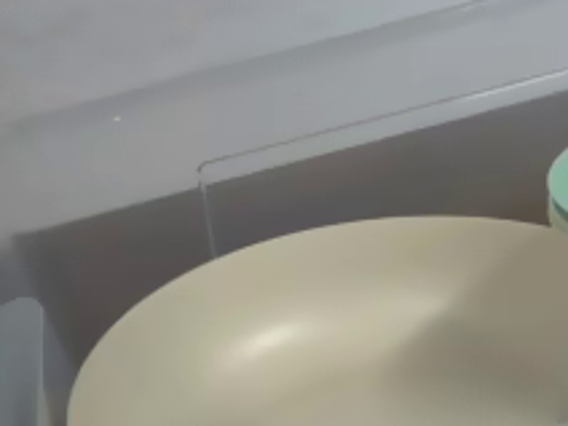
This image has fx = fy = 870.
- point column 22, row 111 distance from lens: 58.1 cm
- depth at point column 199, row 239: 40.8 cm
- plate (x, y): column 395, row 381
